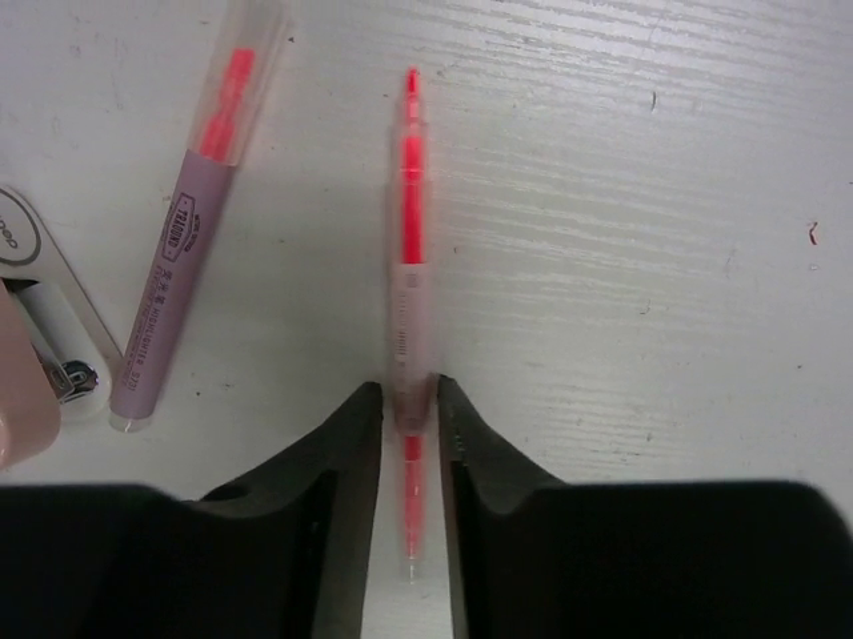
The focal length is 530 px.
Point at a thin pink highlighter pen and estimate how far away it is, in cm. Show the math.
Location: (253, 25)
Edges: (171, 206), (218, 220)
Span in pixels = sqrt((218 - 171)**2 + (220 - 206)**2) = 49 px
Actual span ~ 1.1 cm
Depth = focal length * actual span / span in pixels = 530 * 1.1 / 49 = 11.9 cm
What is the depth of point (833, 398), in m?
0.151
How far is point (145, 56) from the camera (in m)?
0.123
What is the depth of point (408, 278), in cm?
14.0
